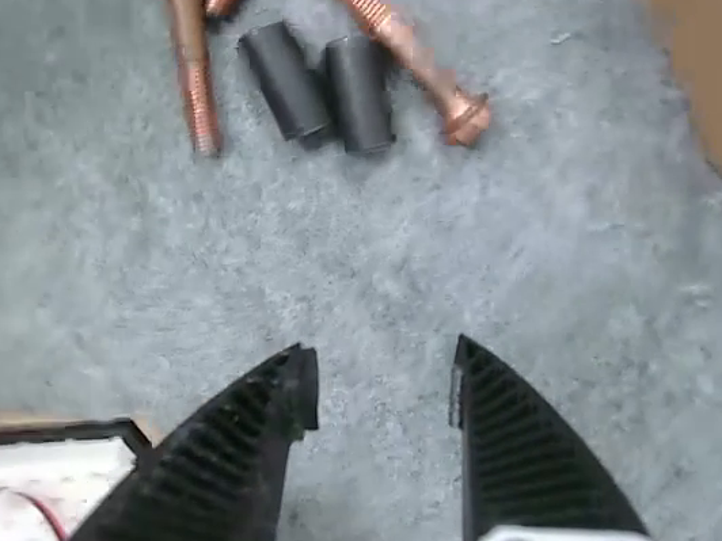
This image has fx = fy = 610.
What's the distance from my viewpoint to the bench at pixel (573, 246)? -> ~22.4 centimeters
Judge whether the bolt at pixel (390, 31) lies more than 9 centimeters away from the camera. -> yep
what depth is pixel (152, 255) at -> ~20.7 centimeters
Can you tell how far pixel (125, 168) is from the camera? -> ~20.0 centimeters
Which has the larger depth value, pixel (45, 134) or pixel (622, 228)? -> pixel (622, 228)
